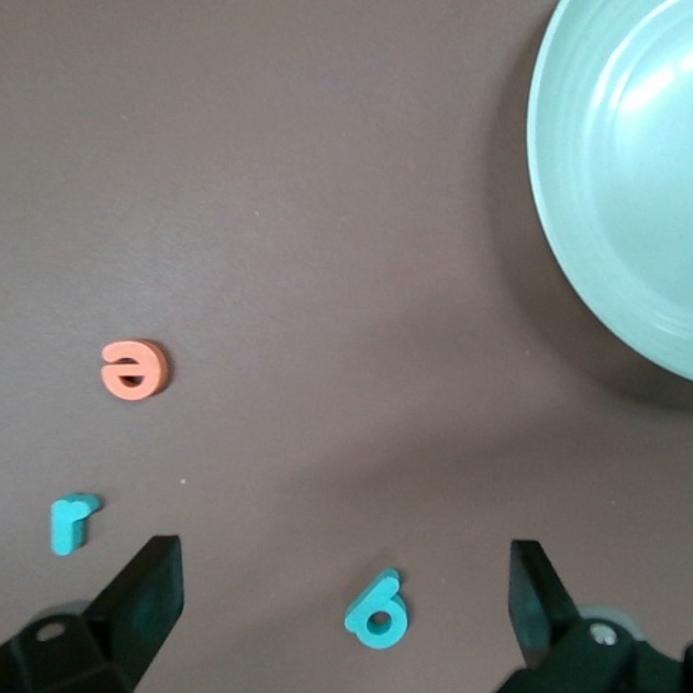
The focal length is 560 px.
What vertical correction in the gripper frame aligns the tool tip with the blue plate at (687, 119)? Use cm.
up by 14.5 centimeters
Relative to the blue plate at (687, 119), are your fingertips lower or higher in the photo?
lower
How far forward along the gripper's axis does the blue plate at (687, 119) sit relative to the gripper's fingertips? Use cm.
7.9 centimeters
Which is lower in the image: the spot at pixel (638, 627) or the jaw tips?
the spot at pixel (638, 627)
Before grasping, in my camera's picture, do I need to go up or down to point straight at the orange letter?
up
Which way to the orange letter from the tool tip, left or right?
left
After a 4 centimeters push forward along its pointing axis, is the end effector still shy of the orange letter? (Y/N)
Y
